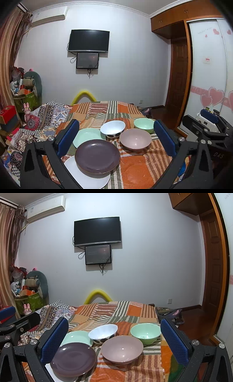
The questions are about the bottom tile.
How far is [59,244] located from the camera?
1.57 meters

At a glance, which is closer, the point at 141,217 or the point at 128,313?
the point at 128,313

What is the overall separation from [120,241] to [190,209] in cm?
157.9

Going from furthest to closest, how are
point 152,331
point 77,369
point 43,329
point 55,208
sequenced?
point 55,208 > point 43,329 > point 152,331 > point 77,369

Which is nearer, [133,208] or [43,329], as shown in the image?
[43,329]

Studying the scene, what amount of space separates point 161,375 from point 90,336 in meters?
0.36

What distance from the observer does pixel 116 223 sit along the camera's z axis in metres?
1.49

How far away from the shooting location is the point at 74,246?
159.3cm

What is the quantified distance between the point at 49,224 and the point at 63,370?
2137 millimetres

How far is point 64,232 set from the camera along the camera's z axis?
1532 mm

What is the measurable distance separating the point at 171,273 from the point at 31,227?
2.81 metres

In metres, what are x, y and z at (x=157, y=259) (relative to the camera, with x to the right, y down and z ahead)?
(0.687, -0.466, 1.691)

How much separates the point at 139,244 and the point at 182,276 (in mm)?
981

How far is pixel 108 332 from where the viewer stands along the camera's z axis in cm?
53.1

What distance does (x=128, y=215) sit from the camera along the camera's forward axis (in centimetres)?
152.3

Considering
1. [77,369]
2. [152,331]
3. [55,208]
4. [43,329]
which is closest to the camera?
[77,369]

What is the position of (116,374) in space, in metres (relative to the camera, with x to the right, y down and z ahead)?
(0.001, 0.291, 0.287)

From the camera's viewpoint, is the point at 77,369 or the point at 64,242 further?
the point at 64,242

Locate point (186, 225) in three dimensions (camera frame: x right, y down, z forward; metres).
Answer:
(1.380, -1.205, 1.574)

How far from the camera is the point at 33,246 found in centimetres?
153.3

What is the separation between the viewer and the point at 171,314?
145.7cm

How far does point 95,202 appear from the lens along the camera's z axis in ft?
4.75

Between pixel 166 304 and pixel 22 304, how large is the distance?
2.47 m
